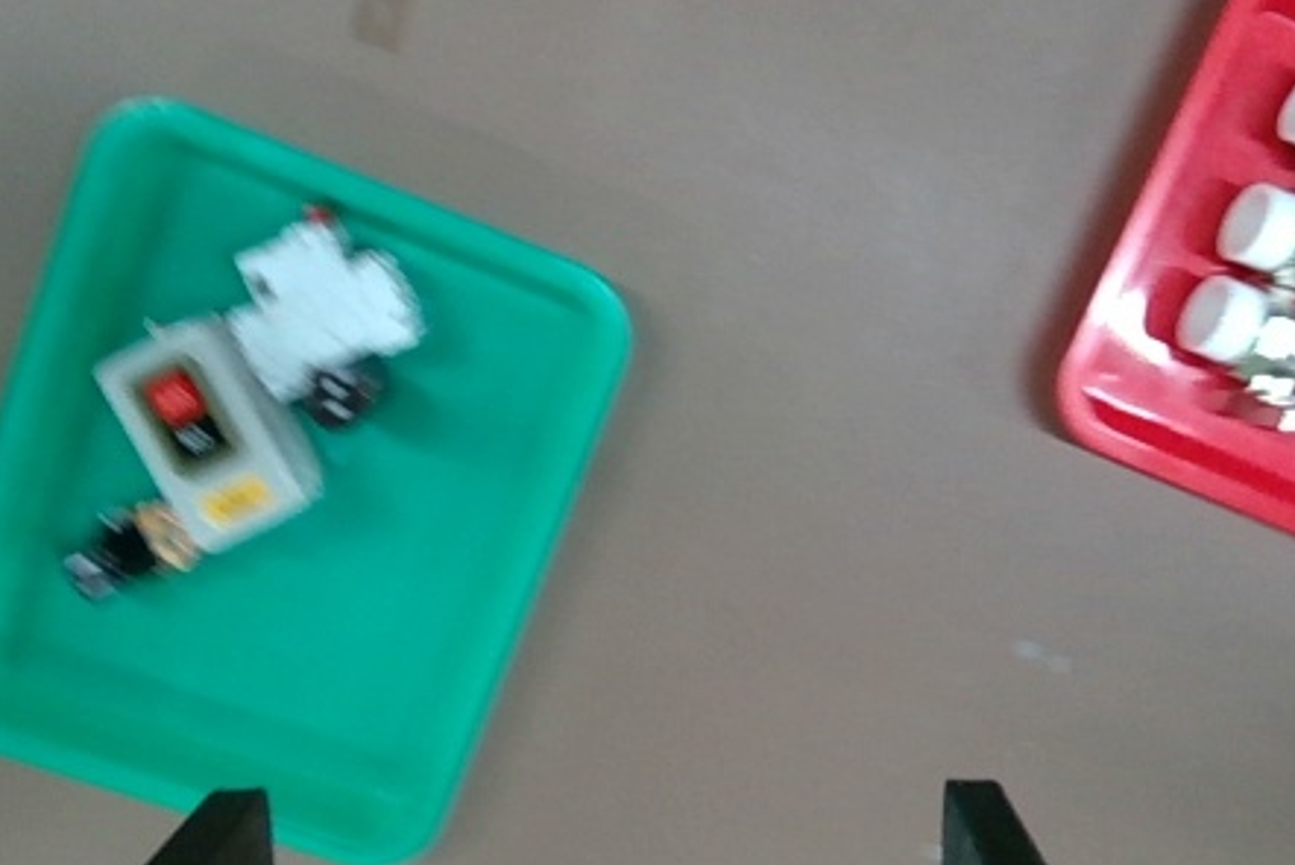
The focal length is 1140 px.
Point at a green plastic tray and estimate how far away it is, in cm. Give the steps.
Position in the image: (320, 670)
Edges: (154, 799), (383, 186)
Size in the image = √((383 - 154)² + (799 - 186)²) = 654 px
Physical size ≈ 32.7 cm
Distance from the camera = focal length · physical size / size in the image = 1140 · 32.7 / 654 = 57.0 cm
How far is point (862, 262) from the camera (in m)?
0.574
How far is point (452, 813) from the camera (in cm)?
60.9
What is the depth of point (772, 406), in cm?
58.4
